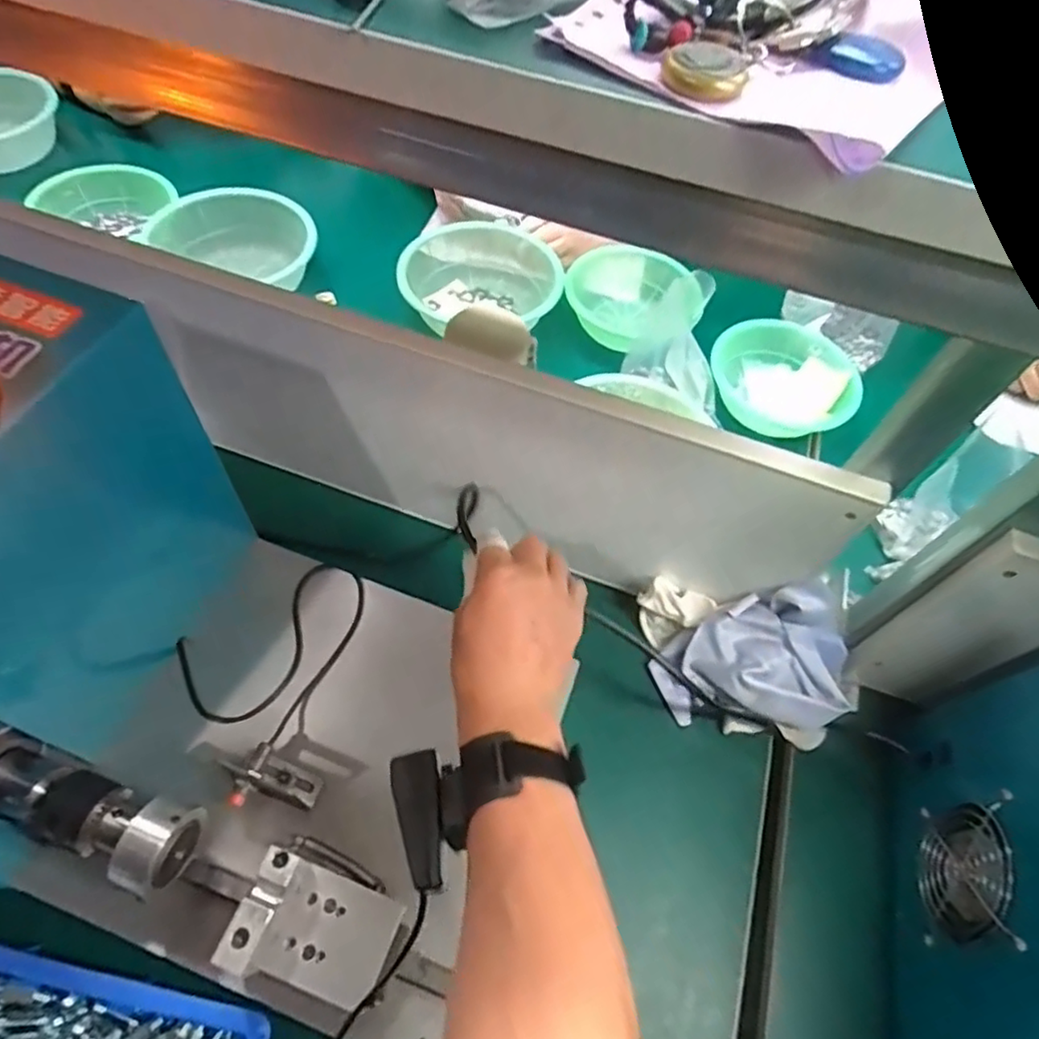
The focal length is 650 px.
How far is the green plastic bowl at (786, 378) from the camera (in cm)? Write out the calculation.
Edge pixels: (713, 376), (861, 377)
Physical size ≈ 17.2 cm
Apparent size = sqrt((861 - 713)^2 + (377 - 376)^2) = 148 px
Distance from the camera = focal length * physical size / apparent size = 650 * 17.2 / 148 = 75.5 cm
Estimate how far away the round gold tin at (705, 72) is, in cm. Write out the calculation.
Edge pixels: (660, 72), (749, 72)
Physical size ≈ 2.8 cm
Apparent size = 749 - 660 = 89 px
Distance from the camera = focal length * physical size / apparent size = 650 * 2.8 / 89 = 20.4 cm
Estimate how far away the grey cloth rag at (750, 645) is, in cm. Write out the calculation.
Edge pixels: (649, 667), (845, 667)
Physical size ≈ 16.3 cm
Apparent size = 845 - 649 = 196 px
Distance from the camera = focal length * physical size / apparent size = 650 * 16.3 / 196 = 54.1 cm
